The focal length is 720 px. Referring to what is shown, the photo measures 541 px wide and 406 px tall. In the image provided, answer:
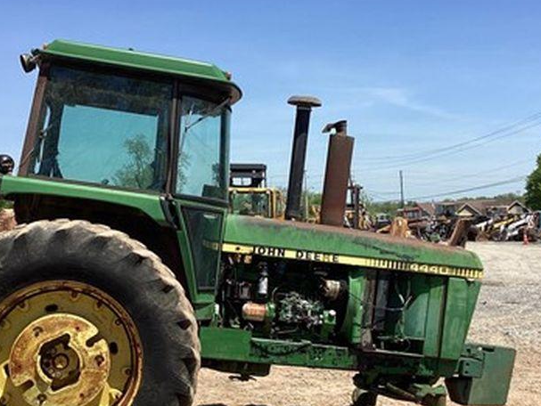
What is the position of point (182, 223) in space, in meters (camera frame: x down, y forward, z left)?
(0.14, 4.61, 0.57)

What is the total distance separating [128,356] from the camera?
406 cm

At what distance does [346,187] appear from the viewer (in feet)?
18.2

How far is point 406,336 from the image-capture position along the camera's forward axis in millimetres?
5404

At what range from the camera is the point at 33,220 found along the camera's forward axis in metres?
4.69

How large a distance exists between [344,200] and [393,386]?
4.87 feet

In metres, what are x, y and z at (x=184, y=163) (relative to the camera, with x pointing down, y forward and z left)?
(-0.26, 4.68, 0.56)

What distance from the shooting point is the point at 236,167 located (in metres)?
19.2

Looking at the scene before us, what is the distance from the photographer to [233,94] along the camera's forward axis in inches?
193

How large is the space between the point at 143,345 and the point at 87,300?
0.42m

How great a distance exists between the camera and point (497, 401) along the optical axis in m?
5.49

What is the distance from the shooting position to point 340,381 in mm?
7454

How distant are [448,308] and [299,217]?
1360mm

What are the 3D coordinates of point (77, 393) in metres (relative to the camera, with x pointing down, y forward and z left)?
(1.07, 3.94, 1.09)

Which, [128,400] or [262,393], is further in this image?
[262,393]

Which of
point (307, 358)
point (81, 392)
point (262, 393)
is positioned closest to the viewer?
point (81, 392)

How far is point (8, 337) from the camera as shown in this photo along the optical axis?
13.0 ft

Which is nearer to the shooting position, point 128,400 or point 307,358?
point 128,400

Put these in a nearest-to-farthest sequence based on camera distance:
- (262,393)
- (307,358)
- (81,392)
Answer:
(81,392)
(307,358)
(262,393)

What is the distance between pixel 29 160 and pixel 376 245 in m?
2.53

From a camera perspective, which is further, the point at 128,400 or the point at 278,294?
the point at 278,294

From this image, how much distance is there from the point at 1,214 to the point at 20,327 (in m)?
6.96

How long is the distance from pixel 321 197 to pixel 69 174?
222 cm
